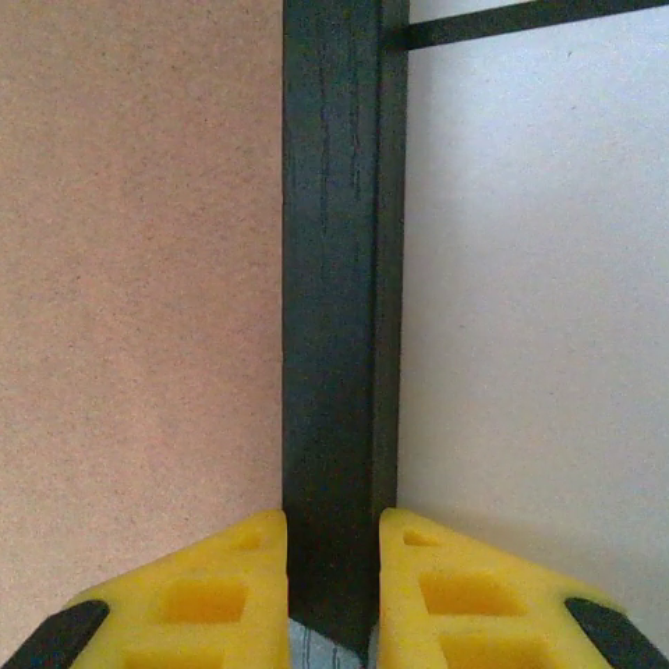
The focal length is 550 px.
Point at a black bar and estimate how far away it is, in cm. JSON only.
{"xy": [343, 48], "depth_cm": 7.6}
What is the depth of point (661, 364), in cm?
7.6
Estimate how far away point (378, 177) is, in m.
0.08
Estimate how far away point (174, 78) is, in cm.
10.3
